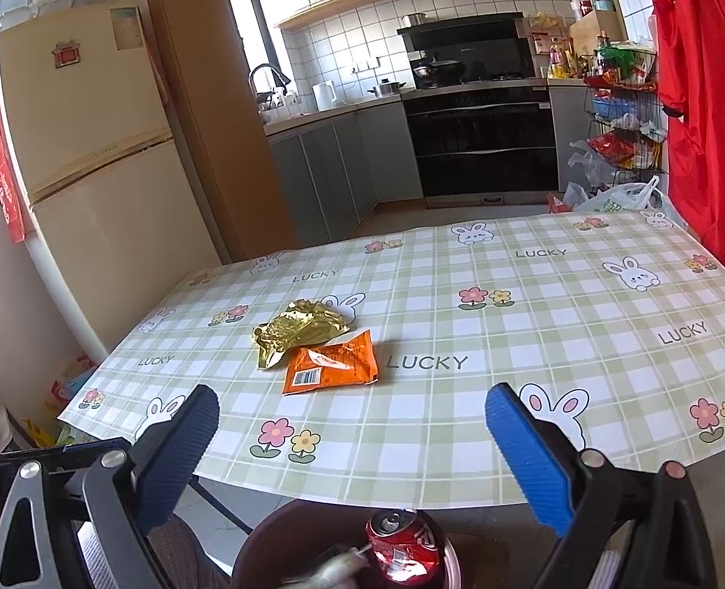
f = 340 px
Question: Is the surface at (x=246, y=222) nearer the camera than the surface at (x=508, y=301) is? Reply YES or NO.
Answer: NO

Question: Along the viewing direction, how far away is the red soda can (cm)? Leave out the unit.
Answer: 30.5

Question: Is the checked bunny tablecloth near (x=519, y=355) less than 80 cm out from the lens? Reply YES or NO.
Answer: YES

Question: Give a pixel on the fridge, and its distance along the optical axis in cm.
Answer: (x=93, y=162), 59.3 cm

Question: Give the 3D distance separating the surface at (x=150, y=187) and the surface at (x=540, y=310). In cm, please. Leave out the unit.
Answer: 94.1

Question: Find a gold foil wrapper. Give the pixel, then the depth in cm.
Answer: (x=298, y=327), 47.2 cm

